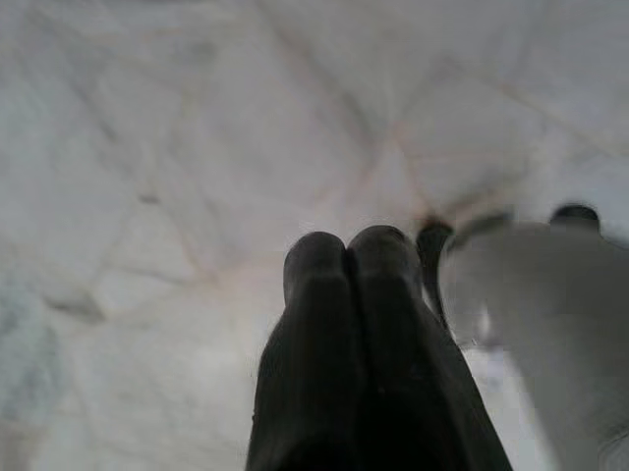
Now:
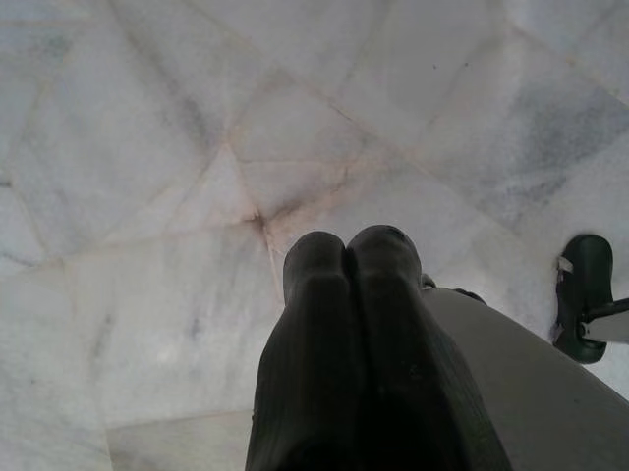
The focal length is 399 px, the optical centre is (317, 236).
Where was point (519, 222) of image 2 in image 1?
out of view
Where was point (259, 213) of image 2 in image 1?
[432, 211]
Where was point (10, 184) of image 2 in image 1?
[156, 200]
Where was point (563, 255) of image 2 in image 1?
out of view
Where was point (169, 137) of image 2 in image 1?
[328, 138]
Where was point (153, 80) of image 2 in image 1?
[308, 79]
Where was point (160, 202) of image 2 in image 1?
[321, 207]
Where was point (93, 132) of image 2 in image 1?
[244, 139]
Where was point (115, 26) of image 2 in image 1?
[263, 26]
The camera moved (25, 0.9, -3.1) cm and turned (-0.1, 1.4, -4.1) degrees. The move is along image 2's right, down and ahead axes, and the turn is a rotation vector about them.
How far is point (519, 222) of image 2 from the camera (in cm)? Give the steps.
In image 1: out of view, so can't triangulate
Depth by eye ≈ 59.1 cm
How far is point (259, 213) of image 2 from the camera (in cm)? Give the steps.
In image 1: (432, 211)
Lens distortion: small
With the camera's turn undone = (432, 211) rotated by (0.1, -1.4, 4.1) degrees = (423, 218)
Disparity in x = 423 − 259 = 164 px
Pixels from centre = 423 − 317 = 106 px
Depth = (focal length × move right − pixels from centre × move ahead) / disparity = (399 × 25 − 106 × (-3.1)) / 164 = (9975 − (-328.6)) / 164 = 10303.6 / 164 = 62.8 cm
